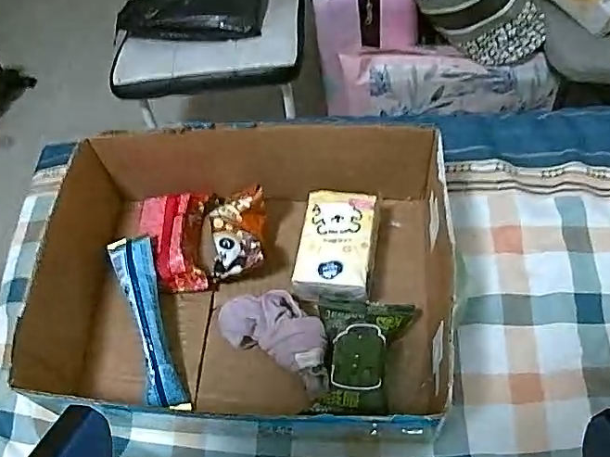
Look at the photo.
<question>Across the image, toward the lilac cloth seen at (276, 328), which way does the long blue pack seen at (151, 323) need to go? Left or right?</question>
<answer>Right</answer>
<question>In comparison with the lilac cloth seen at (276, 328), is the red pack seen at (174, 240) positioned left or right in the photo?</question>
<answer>Left</answer>
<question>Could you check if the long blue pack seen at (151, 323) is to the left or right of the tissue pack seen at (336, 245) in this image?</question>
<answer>Left</answer>
